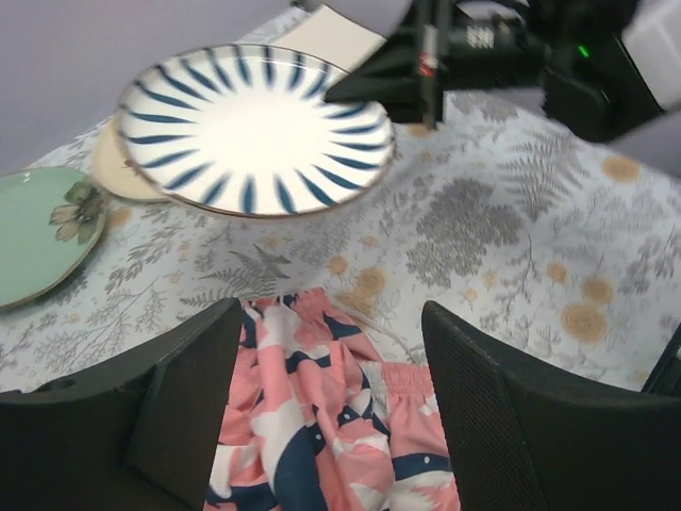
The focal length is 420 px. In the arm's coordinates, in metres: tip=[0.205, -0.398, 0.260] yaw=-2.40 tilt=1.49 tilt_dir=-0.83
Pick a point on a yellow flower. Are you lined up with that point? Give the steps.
Yellow flower: pixel (585, 324)
Spot straight below the gripper: (338, 423)
Offset right in the image: about 0.231 m
Offset up in the image: about 0.101 m
Image right, in the arm's axes = (cos(yaw), sin(yaw)) = (cos(-2.40), sin(-2.40)) = (-0.737, -0.675)
Image up, in the arm's axes = (-sin(yaw), cos(yaw)) = (0.675, -0.737)
Move = offset right * image right + offset up * image up = 0.231 * (-0.737, -0.675) + 0.101 * (0.675, -0.737) = (-0.102, -0.230) m
New position = tip + move = (0.205, -0.398) + (-0.102, -0.230) = (0.103, -0.628) m
Length of the move = sqrt((-0.102)^2 + (-0.230)^2) = 0.252 m
Lined up (within 0.02 m)? 0.252 >= 0.02, so no
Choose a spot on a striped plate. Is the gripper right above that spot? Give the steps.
Striped plate: pixel (230, 127)
Spot straight below the gripper: (338, 423)
Offset right in the image: about -0.079 m
Offset up in the image: about 0.195 m
Image right, in the arm's axes = (cos(yaw), sin(yaw)) = (cos(-2.40), sin(-2.40)) = (-0.737, -0.675)
Image up, in the arm's axes = (-sin(yaw), cos(yaw)) = (0.675, -0.737)
Move = offset right * image right + offset up * image up = -0.079 * (-0.737, -0.675) + 0.195 * (0.675, -0.737) = (0.190, -0.090) m
New position = tip + move = (0.205, -0.398) + (0.190, -0.090) = (0.395, -0.488) m
Length of the move = sqrt(0.190^2 + (-0.090)^2) = 0.210 m
Lined up (within 0.02 m)? 0.210 >= 0.02, so no
